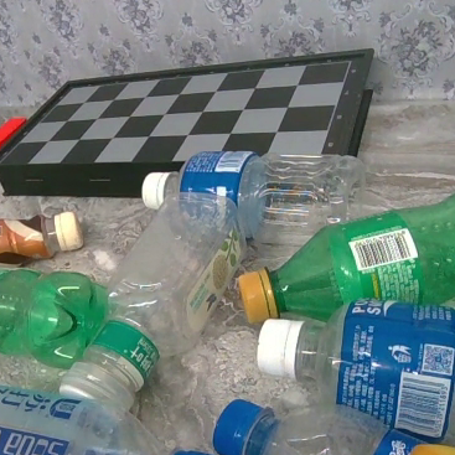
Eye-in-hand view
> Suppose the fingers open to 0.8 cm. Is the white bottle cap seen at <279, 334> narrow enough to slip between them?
no
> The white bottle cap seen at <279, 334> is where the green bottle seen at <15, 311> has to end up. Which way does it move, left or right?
right
